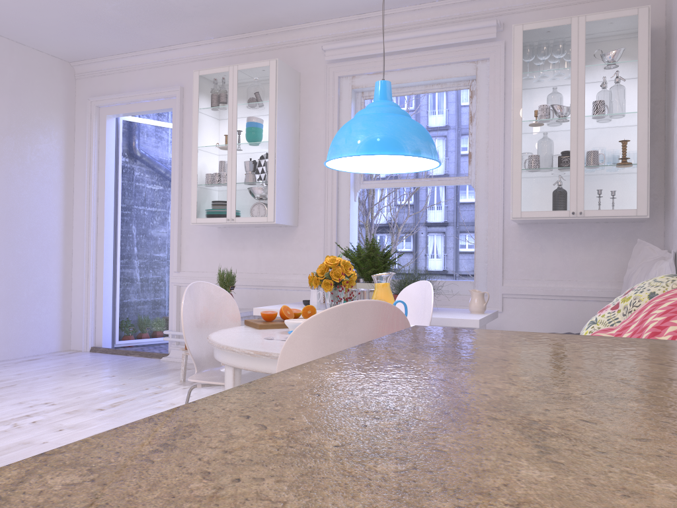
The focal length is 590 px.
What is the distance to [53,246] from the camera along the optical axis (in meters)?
5.81

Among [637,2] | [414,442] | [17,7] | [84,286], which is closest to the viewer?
[414,442]

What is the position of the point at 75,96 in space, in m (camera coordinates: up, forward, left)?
(1.62, 6.04, 2.71)

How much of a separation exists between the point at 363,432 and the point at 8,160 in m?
5.93

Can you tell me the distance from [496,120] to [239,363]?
3.04 meters

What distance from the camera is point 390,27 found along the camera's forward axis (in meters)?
4.67

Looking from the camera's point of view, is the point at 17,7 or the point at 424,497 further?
the point at 17,7

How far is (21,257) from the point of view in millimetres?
5484

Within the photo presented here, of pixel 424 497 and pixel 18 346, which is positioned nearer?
pixel 424 497

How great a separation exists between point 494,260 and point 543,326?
1.91 ft

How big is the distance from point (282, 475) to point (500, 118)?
4.37 m

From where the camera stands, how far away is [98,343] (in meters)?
5.93

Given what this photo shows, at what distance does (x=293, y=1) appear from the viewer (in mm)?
4503

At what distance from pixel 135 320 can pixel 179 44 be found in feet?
9.34

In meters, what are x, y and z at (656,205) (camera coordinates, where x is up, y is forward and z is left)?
(0.33, 3.92, -2.13)

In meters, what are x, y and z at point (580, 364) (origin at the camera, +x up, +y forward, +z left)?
(-0.11, 0.59, -0.24)

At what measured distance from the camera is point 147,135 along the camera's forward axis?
6317 millimetres

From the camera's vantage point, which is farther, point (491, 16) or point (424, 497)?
point (491, 16)

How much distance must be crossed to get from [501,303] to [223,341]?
8.58 ft

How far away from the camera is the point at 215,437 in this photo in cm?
33

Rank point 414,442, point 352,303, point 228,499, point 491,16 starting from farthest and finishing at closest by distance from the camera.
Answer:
point 491,16 → point 352,303 → point 414,442 → point 228,499

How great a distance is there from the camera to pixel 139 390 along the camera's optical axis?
4193 mm

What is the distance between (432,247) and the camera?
793cm
